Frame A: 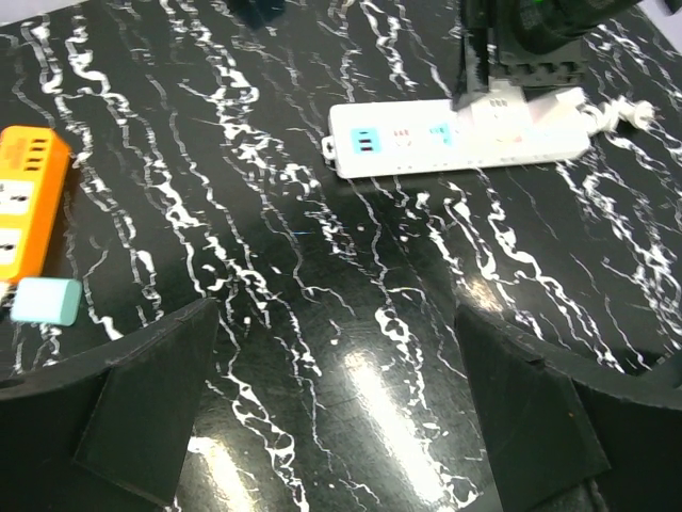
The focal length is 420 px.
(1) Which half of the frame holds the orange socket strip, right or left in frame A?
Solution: Left.
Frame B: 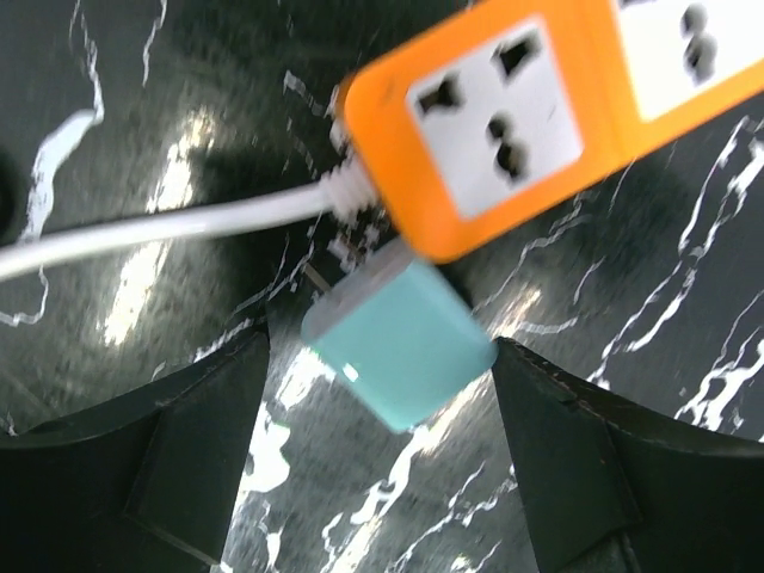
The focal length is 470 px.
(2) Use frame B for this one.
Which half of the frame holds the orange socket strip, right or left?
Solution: Right.
